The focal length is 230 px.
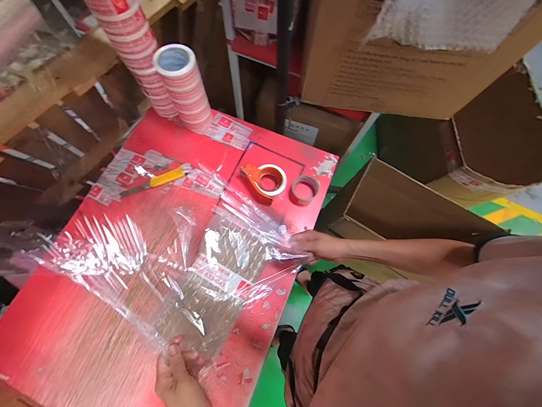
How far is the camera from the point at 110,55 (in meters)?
0.677

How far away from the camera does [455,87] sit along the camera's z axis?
0.758 metres

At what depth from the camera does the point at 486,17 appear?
19.62 inches

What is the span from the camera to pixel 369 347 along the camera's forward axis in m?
0.288

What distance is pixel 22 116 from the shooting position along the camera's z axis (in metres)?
0.615

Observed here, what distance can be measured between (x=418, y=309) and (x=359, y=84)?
0.715 metres

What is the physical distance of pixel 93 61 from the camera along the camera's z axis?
2.181 feet

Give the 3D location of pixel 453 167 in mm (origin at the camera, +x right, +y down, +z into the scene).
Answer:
(851, -167, 1069)

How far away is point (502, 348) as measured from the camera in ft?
0.608

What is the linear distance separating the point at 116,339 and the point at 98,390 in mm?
121

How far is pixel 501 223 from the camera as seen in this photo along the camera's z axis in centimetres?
170.7

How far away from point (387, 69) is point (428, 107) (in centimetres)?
31.2

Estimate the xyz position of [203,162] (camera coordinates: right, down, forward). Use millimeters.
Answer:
(-231, -137, 778)

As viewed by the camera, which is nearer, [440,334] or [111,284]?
[440,334]

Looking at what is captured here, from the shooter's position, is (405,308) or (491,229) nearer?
(405,308)

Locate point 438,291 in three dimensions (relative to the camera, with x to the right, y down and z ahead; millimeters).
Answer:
(200, 105, 274)

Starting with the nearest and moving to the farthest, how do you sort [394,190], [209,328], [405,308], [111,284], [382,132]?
1. [405,308]
2. [111,284]
3. [209,328]
4. [394,190]
5. [382,132]

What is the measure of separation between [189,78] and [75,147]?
72.0cm

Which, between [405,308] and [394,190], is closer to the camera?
[405,308]

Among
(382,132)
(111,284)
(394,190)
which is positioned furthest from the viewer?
(382,132)

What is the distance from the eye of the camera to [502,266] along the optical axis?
241mm

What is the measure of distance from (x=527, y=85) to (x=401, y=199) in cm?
84.6

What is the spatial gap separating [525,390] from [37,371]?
0.925 meters
